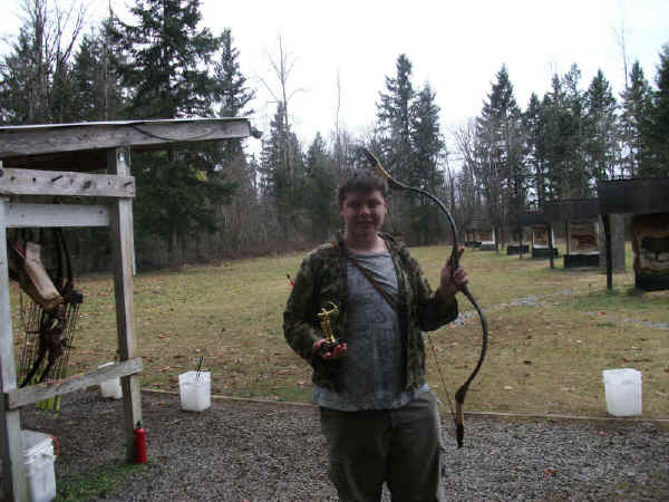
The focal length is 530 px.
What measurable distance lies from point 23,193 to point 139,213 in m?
21.2

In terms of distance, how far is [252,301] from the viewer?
42.0 feet

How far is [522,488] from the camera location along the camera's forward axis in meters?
3.38

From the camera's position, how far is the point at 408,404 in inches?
88.1

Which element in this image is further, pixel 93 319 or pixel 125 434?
pixel 93 319

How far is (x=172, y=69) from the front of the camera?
23.7 metres

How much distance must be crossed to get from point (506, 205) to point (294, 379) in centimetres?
3746

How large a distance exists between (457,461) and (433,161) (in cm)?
4300

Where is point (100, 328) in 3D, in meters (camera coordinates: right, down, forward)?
(-4.41, 1.46, 9.94)

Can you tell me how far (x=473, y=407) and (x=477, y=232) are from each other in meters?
30.1

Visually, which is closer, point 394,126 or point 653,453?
point 653,453

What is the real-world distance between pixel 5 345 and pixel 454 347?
5.63 metres

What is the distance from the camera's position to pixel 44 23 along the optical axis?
1711 cm

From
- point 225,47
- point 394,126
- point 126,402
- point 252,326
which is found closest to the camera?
point 126,402

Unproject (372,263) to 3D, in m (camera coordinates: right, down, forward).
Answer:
(0.17, 0.06, 2.31)

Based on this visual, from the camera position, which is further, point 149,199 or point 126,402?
point 149,199

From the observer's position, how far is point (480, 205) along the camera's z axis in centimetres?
4169

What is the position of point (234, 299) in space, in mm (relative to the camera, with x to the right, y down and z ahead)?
(-2562, 1245, 13500)

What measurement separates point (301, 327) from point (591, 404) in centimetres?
372

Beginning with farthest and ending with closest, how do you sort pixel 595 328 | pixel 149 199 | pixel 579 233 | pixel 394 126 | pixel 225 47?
1. pixel 394 126
2. pixel 225 47
3. pixel 149 199
4. pixel 579 233
5. pixel 595 328

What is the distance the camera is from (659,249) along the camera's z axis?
10.4 metres

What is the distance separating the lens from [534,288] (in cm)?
1298

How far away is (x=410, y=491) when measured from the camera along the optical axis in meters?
2.24
